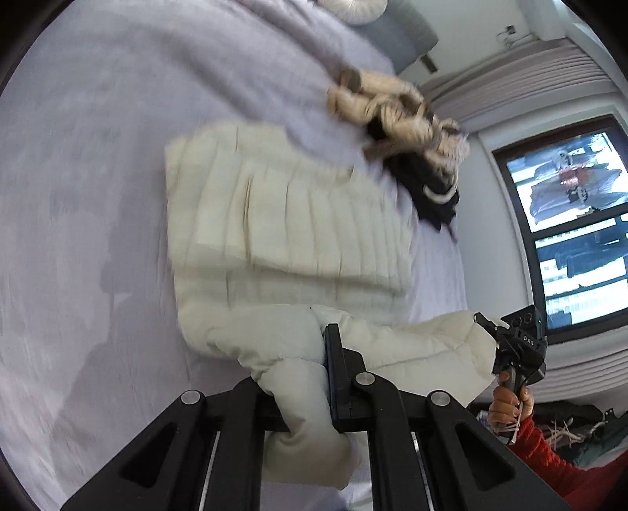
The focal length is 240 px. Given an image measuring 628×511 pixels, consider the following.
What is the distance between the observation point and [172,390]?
0.626 ft

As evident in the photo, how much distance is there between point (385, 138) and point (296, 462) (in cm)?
70.4

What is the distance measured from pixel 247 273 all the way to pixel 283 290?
5.1cm

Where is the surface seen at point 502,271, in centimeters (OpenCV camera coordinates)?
(108.9, 2.0, 111.3)

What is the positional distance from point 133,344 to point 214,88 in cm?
41.0

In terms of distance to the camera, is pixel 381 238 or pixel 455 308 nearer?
pixel 381 238

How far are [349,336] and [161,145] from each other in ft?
1.032

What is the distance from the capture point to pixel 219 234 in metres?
0.263

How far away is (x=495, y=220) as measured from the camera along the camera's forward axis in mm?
1158

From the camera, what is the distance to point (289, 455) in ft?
0.219

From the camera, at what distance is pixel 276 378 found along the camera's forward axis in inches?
3.28

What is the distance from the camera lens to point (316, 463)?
66 millimetres

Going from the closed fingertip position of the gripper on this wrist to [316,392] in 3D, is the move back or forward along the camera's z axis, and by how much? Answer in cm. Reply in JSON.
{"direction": "back", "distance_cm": 4.9}

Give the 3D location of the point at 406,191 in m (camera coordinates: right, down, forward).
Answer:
(0.262, -0.221, 0.642)

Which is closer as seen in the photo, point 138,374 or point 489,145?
point 138,374

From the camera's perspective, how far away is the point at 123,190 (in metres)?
0.202

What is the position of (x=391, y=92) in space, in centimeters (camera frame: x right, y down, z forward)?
(24.9, -57.9, 61.7)

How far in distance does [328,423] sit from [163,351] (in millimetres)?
207

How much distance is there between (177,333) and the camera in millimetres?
214

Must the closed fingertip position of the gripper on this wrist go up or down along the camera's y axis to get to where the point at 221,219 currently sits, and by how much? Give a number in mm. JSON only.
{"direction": "up", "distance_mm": 92}

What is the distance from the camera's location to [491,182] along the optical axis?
1175 millimetres

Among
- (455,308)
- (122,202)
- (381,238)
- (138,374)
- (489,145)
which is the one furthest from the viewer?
(489,145)

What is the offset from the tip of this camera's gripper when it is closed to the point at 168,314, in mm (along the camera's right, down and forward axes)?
(-154, 14, 85)

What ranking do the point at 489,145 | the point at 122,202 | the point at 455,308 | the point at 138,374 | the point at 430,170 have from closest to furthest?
the point at 138,374, the point at 122,202, the point at 430,170, the point at 455,308, the point at 489,145

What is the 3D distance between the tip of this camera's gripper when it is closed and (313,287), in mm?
203

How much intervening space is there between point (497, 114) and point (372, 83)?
1196mm
